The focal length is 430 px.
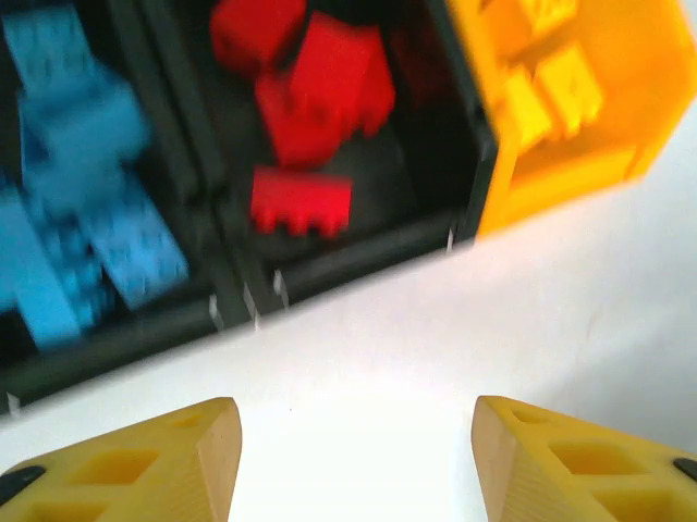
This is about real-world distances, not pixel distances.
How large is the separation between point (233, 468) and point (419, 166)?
0.603 ft

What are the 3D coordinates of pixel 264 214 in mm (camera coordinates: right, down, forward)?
(-40, -22, 203)

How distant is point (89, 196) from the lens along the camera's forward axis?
17.7 cm

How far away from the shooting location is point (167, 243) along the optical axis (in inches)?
8.01

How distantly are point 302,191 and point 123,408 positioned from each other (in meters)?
0.144

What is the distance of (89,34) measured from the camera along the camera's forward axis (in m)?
0.210

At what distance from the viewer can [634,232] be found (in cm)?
29.0

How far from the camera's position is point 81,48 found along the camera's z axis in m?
0.199

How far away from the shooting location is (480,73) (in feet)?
0.589

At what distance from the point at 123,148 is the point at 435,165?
14.2 centimetres

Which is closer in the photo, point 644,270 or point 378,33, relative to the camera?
point 378,33

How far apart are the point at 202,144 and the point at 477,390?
208 mm

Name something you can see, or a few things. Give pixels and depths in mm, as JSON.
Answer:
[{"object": "red legos", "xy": [316, 87], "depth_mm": 194}, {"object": "containers", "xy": [359, 266], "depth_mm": 208}, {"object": "blue legos", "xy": [87, 163], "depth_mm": 163}, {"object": "yellow bin", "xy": [566, 179], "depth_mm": 231}, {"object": "yellow legos", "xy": [545, 87], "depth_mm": 239}]

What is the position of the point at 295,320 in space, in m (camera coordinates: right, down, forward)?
(-0.030, 0.033, 0.238)

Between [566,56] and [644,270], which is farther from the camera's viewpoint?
[644,270]

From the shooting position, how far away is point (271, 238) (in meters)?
0.233

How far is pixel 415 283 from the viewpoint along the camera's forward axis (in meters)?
0.254

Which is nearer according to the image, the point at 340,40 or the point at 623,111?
the point at 340,40
